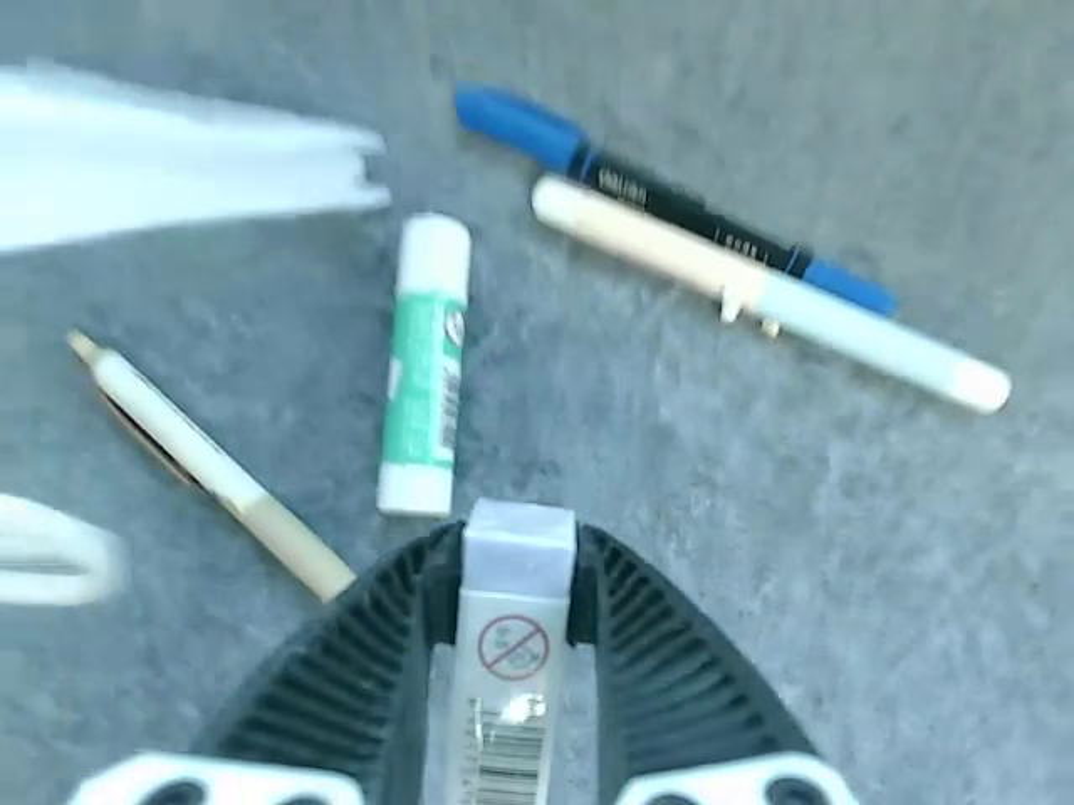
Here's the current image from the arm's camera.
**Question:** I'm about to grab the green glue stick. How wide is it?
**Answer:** ~20mm.

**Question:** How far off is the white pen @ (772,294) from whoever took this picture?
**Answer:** ~212mm.

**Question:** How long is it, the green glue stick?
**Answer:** ~83mm.

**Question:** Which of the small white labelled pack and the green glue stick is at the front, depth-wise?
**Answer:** The small white labelled pack.

